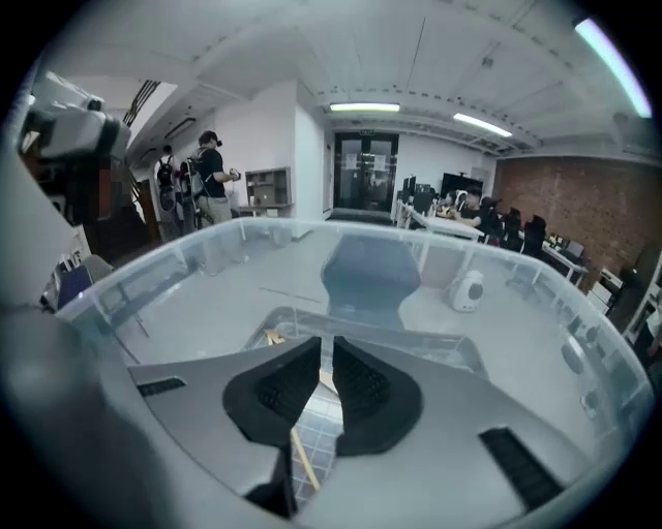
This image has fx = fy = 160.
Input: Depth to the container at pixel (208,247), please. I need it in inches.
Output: 8.9 in from the camera.
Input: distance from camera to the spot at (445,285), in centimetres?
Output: Approximately 23.0 cm.
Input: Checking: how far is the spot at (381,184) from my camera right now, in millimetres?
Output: Somewhere near 4173 mm.
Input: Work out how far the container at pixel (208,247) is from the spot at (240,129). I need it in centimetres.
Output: About 337.5 cm apart.
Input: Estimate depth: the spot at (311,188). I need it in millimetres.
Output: About 3047 mm from the camera.
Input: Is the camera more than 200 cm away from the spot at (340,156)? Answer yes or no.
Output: Yes
